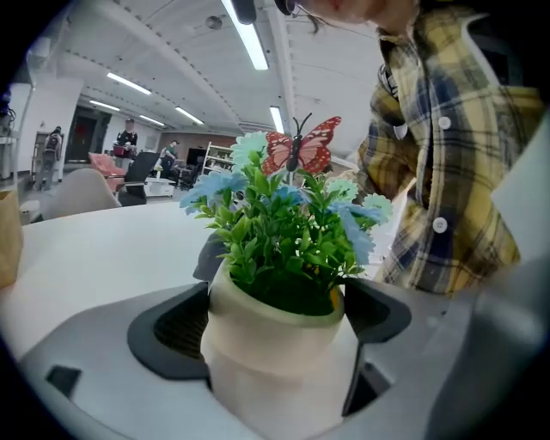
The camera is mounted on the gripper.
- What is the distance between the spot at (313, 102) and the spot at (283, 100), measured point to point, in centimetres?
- roughly 69.0 cm
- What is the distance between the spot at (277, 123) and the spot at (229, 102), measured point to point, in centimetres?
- roughly 156.8 cm
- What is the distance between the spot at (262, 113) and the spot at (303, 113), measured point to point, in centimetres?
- roughly 121.9 cm
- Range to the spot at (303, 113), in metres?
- roughly 2.633 m
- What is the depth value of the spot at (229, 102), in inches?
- roughly 108.7 in
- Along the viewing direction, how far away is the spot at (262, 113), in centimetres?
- roughly 305.0 cm
